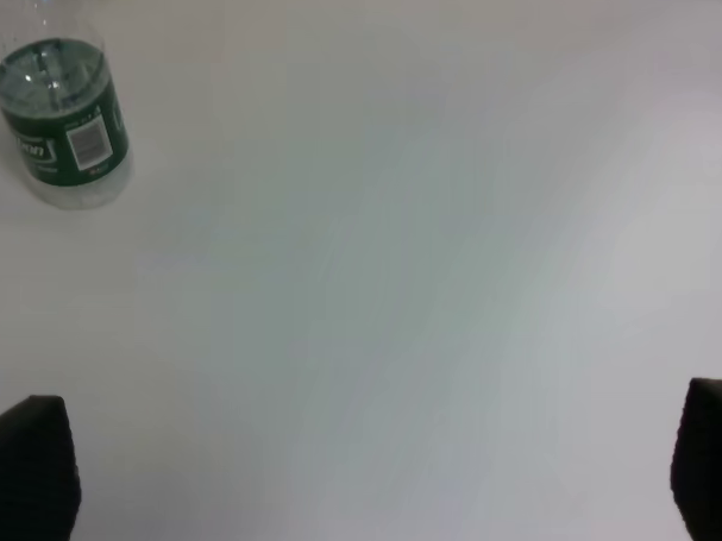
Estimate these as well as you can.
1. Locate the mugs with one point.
no mugs visible
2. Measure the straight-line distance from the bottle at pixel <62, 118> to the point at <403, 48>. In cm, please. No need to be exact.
27 centimetres
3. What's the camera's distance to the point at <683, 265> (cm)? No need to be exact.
44 centimetres
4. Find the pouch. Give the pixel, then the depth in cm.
can't see any pouch
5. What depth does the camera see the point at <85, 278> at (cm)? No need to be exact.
39 centimetres
